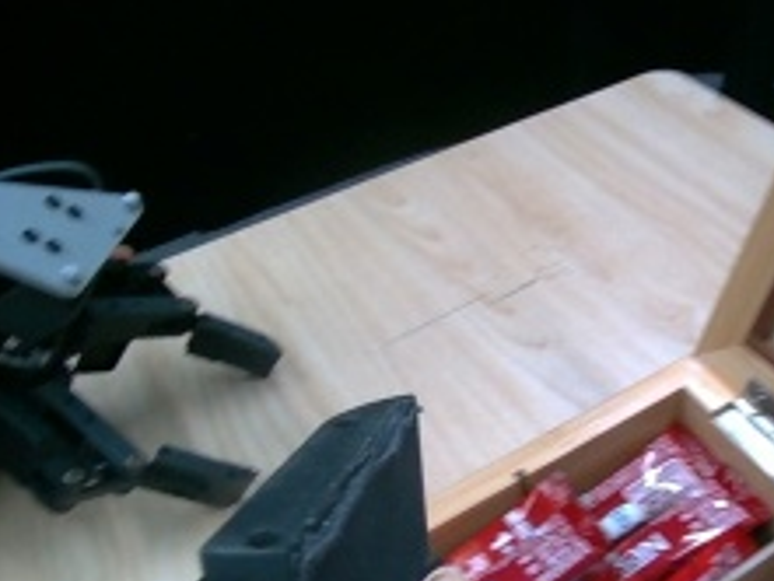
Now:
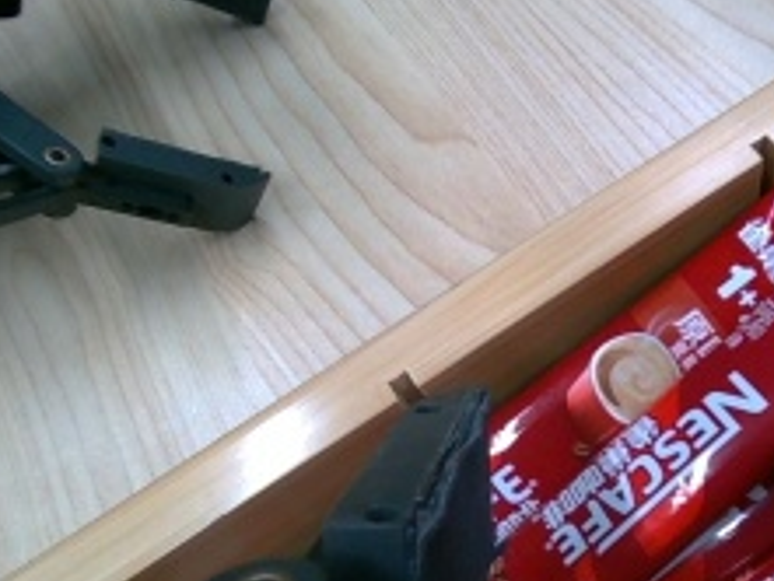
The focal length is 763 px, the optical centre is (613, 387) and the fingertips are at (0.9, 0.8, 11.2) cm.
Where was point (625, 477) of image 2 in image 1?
out of view
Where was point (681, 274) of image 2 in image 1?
[476, 537]
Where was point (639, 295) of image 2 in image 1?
[454, 547]
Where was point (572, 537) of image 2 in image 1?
out of view
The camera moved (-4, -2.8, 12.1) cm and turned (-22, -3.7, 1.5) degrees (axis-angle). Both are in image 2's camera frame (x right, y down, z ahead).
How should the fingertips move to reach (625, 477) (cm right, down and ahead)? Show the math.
Same point in image 1: out of view, so can't triangulate
Depth ~ 11.8 cm
Right of the camera = (x - centre x) * depth / focal length = (625 - 613) * 11.8 / 763 = 0.2 cm
Down from the camera = (y - centre y) * depth / focal length = (477 - 387) * 11.8 / 763 = 1.4 cm
From the fingertips = (right, down, depth) - fingertips = (0.2, 1.4, 11.8) - (0.9, 0.8, 11.2) = (-0.7, 0.6, 0.6) cm
Between the fingers? yes
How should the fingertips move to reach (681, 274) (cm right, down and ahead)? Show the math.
Same point in image 1: (476, 537)
Lens distortion: small
Corrected for the turn = (476, 537) rotated by (22, 3.7, -1.5) degrees = (527, 243)
Disparity in x = 527 - 681 = -154 px
Pixels from centre = 527 - 613 = -86 px
Depth = (focal length * move right - pixels from centre * move ahead) / disparity = (763 * (-4) - (-86) * 12.1) / (-154) = (-3052 - (-1040.6)) / (-154) = -2011.4 / (-154) = 13.1 cm
Right of the camera = (x - centre x) * depth / focal length = (681 - 613) * 13.1 / 763 = 1.2 cm
Down from the camera = (y - centre y) * depth / focal length = (274 - 387) * 13.1 / 763 = -1.9 cm
From the fingertips = (right, down, depth) - fingertips = (1.2, -1.9, 13.1) - (0.9, 0.8, 11.2) = (0.3, -2.7, 1.9) cm
Between the fingers? no
